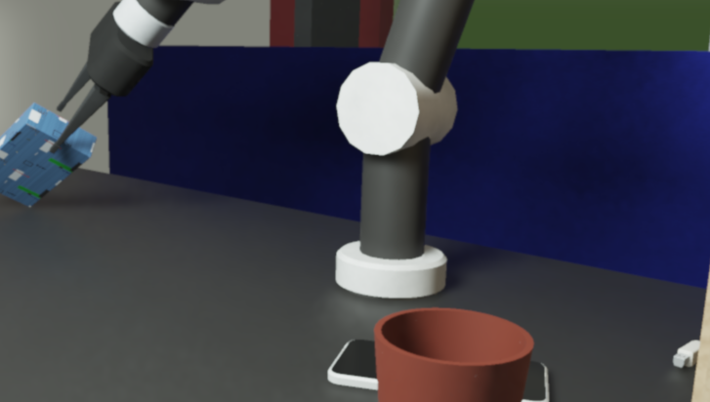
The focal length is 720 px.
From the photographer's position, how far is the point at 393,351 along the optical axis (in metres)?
0.295

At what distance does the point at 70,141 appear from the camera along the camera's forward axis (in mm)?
948

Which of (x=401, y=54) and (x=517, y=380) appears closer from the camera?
(x=517, y=380)

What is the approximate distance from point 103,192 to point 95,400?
797 millimetres

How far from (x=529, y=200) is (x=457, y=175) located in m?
0.134

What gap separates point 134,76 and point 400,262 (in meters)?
0.423

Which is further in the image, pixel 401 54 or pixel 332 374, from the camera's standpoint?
pixel 401 54

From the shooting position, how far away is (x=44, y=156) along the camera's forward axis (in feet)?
3.160

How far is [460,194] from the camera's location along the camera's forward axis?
47.92 inches

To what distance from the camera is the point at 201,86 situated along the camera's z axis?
5.165 ft

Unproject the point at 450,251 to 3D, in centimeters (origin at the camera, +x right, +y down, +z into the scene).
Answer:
(11.9, 6.3, 89.6)

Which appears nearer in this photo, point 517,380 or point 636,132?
point 517,380

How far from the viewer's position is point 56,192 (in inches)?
46.82

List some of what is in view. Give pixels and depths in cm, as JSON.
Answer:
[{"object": "plug", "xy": [688, 354], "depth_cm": 55.9}, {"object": "box", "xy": [31, 157], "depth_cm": 96.6}]

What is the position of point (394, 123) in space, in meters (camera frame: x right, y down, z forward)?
(0.036, -0.072, 0.667)

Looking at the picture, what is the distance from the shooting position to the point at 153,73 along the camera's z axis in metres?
1.668

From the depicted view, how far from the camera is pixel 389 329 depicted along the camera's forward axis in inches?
13.03

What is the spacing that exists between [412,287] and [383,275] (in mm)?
31
